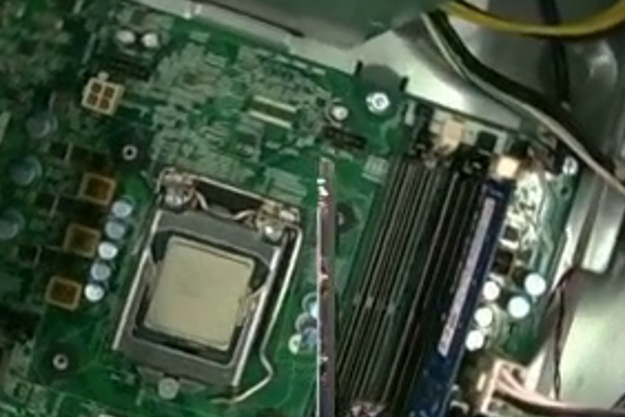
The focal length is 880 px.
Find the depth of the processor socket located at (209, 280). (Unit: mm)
approx. 299 millimeters
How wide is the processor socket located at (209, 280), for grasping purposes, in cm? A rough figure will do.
approx. 5 centimeters
